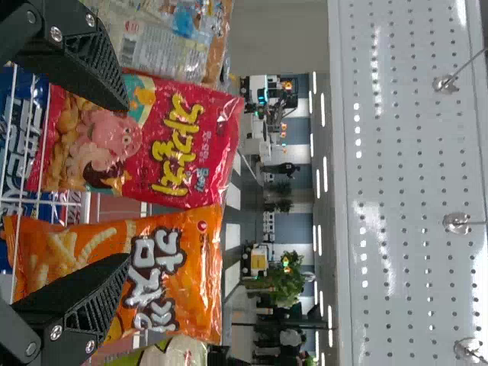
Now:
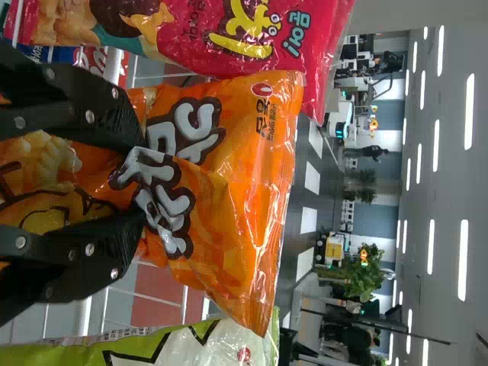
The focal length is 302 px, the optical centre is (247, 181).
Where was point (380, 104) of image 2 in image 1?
[290, 121]
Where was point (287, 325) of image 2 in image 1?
[220, 342]
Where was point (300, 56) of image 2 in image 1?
[204, 191]
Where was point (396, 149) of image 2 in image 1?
[307, 161]
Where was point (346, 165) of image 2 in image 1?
[264, 179]
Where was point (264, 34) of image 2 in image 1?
[182, 183]
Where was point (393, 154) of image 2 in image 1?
[305, 166]
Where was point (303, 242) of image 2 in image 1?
[229, 257]
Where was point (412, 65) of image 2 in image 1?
[313, 88]
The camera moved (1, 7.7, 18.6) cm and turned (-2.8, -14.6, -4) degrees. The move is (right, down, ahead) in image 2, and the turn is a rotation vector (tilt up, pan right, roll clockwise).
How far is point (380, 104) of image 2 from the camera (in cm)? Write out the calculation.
Match in image 1: (290, 121)
Lens distortion: small
Without the rotation = (290, 121) rotated by (2.8, 14.6, 4) degrees = (379, 107)
Shift in y = 107 - 104 = 3 px, too small to triangulate
Depth by eye ~ 707.4 cm
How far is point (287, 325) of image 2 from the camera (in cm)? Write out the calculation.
Match in image 1: (220, 342)
Lens distortion: small
Without the rotation = (220, 342) rotated by (2.8, 14.6, 4) degrees = (287, 325)
Shift in x = 287 - 287 = 0 px, too small to triangulate
Depth by eye ~ 481.3 cm
